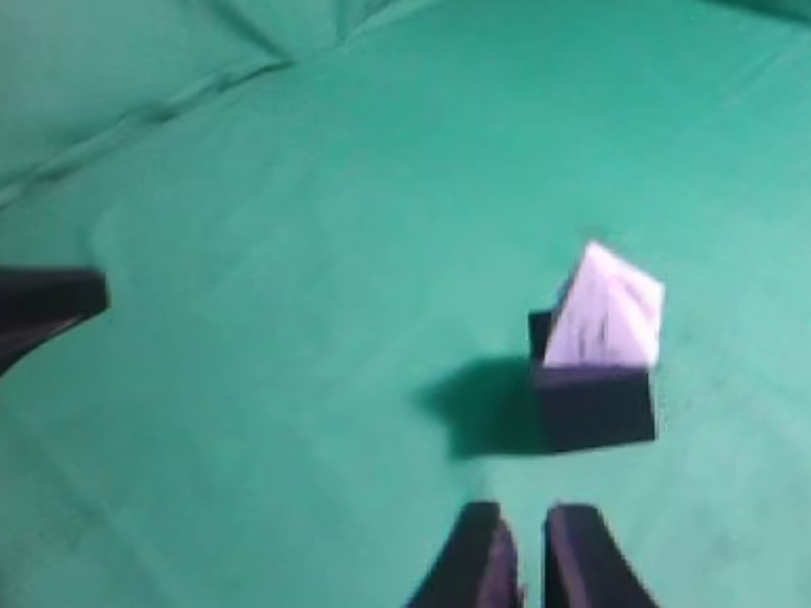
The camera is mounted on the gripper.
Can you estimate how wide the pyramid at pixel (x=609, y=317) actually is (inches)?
2.1 in
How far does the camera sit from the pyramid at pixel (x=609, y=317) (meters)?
0.530 m
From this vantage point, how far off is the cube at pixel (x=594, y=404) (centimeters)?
54.2 cm
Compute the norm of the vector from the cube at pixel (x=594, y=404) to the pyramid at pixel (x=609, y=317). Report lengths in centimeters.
4.8 cm
